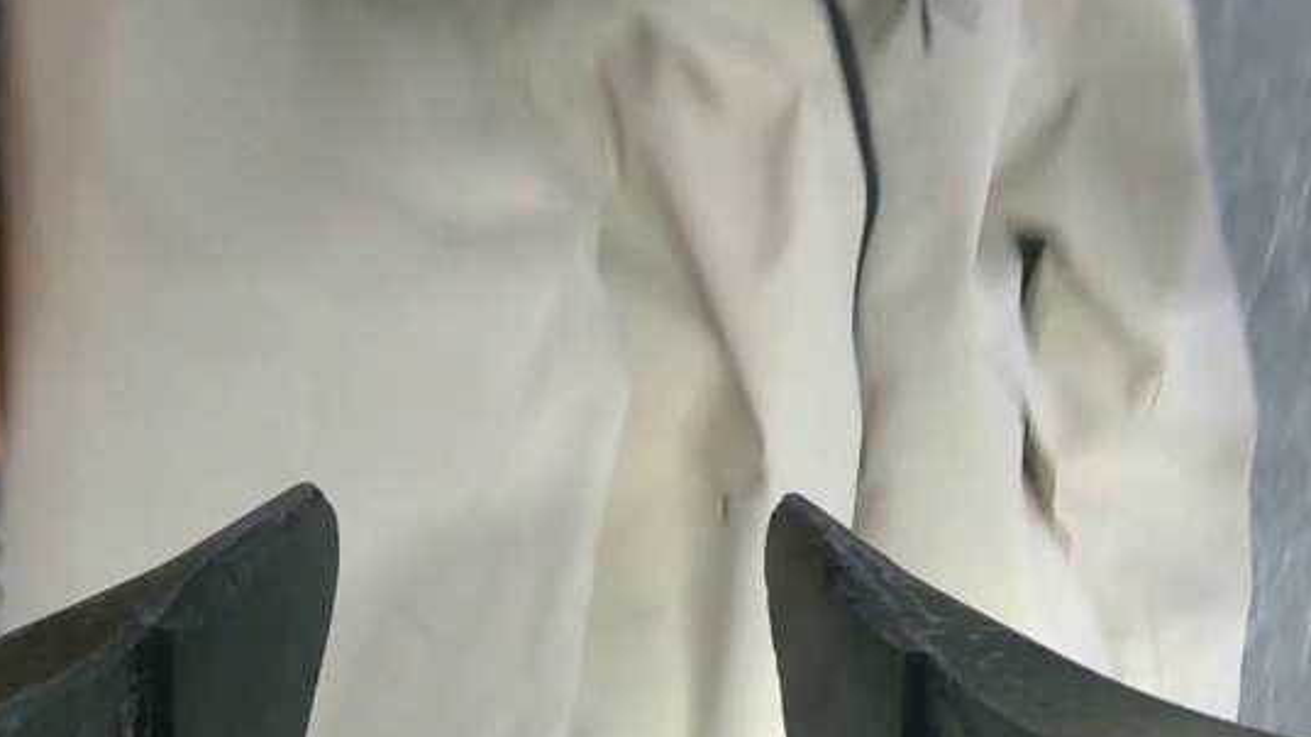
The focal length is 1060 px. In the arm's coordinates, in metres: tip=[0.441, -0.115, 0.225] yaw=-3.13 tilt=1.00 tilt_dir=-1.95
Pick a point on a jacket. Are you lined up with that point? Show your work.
Jacket: pixel (611, 198)
Where the gripper would land if it went straight down: (278, 441)
Offset right in the picture ≈ 0.112 m
Offset up in the picture ≈ 0.078 m
Picture right, in the arm's axes = (cos(yaw), sin(yaw)) = (cos(-3.13), sin(-3.13)) = (-1.000, -0.012)
Picture up, in the arm's axes = (-sin(yaw), cos(yaw)) = (0.012, -1.000)
Move = offset right × picture right + offset up × picture up = 0.112 × (-1.000, -0.012) + 0.078 × (0.012, -1.000) = (-0.111, -0.079) m
Goal = tip + move = (0.441, -0.115) + (-0.111, -0.079) = (0.330, -0.194) m
Distance to move = √((-0.111)² + (-0.079)²) = 0.136 m
Lined up (within 0.02 m)? 0.136 ≥ 0.02, so no
